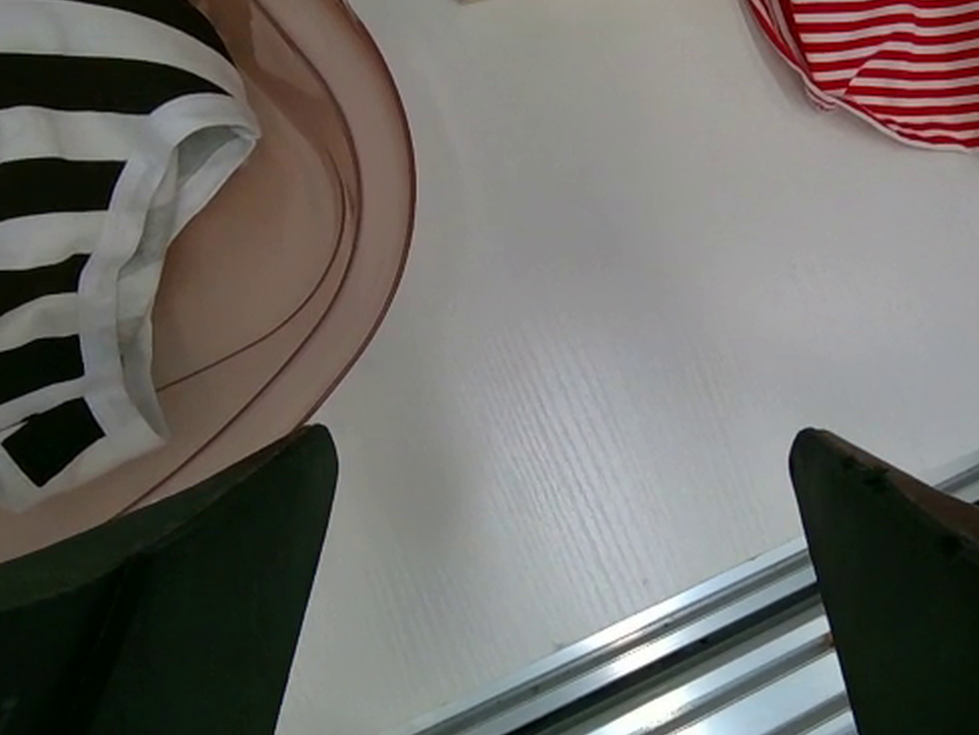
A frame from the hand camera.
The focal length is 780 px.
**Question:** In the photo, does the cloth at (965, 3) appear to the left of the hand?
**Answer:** No

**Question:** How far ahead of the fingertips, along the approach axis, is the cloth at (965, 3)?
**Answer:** About 32 cm

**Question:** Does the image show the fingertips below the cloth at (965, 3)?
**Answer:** Yes

